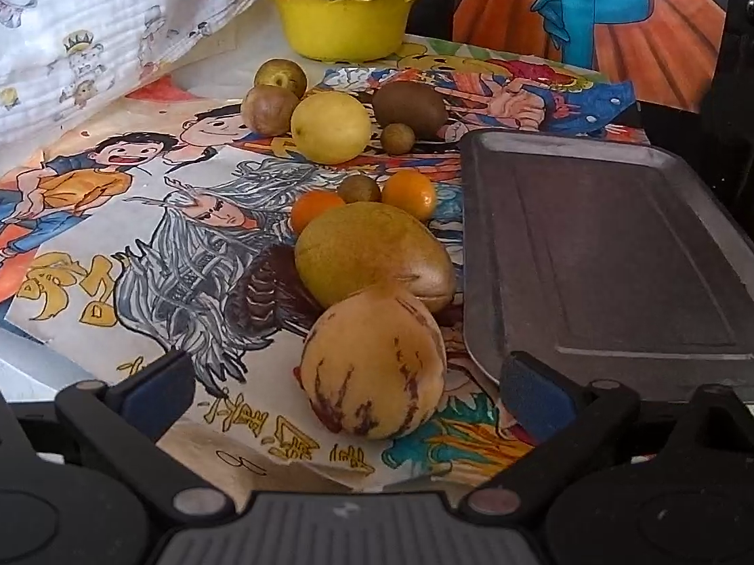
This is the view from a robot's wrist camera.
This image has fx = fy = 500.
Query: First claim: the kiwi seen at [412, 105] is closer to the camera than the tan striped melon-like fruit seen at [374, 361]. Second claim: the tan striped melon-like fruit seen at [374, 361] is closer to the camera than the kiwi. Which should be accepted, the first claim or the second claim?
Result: the second claim
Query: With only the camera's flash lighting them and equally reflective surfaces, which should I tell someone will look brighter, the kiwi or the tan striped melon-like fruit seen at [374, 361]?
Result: the tan striped melon-like fruit
